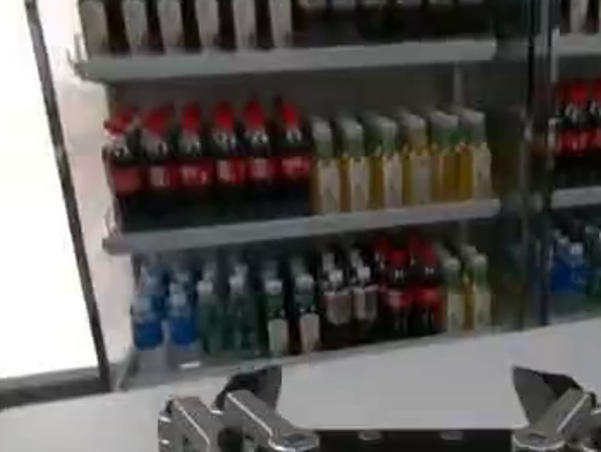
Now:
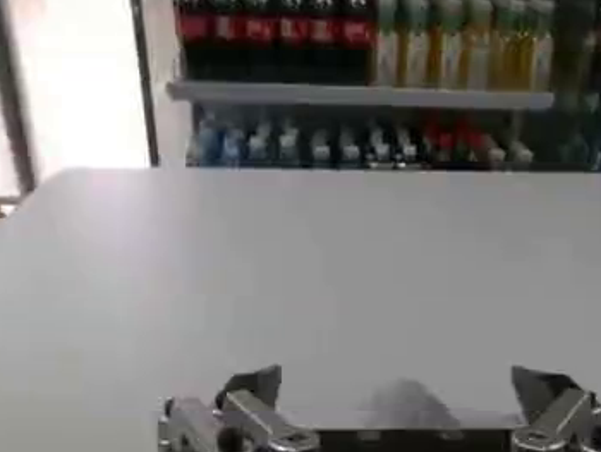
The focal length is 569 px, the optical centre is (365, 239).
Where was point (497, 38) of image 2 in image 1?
[435, 153]
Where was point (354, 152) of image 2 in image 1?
[307, 281]
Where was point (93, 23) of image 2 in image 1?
[18, 174]
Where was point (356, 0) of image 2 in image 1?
[292, 134]
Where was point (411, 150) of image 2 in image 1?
[365, 272]
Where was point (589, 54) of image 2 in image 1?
[526, 157]
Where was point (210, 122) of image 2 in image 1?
[153, 268]
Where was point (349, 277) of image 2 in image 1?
out of view
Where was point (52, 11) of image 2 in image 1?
out of view
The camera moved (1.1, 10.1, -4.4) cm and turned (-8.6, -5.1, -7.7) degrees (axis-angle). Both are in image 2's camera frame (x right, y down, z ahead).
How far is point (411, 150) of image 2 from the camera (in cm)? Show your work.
In image 1: (365, 272)
Lens distortion: small
Without the rotation = (365, 272) rotated by (8.6, 5.1, 7.7) degrees = (417, 190)
Parallax in y = 190 - 150 = 40 px
Pixels from centre = 190 - 239 = -49 px
Depth = (focal length * move down - pixels from centre * move ahead) / parallax = (569 * 10.1 - (-49) * (-4.4)) / 40 = (5746.9 - 215.6) / 40 = 5531.3 / 40 = 138.3 cm
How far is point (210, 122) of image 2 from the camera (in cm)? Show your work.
In image 1: (153, 268)
Lens distortion: small
Without the rotation = (153, 268) rotated by (8.6, 5.1, 7.7) degrees = (211, 158)
Parallax in y = 158 - 122 = 36 px
Pixels from centre = 158 - 239 = -81 px
Depth = (focal length * move down - pixels from centre * move ahead) / parallax = (569 * 10.1 - (-81) * (-4.4)) / 36 = (5746.9 - 356.4) / 36 = 5390.5 / 36 = 149.7 cm
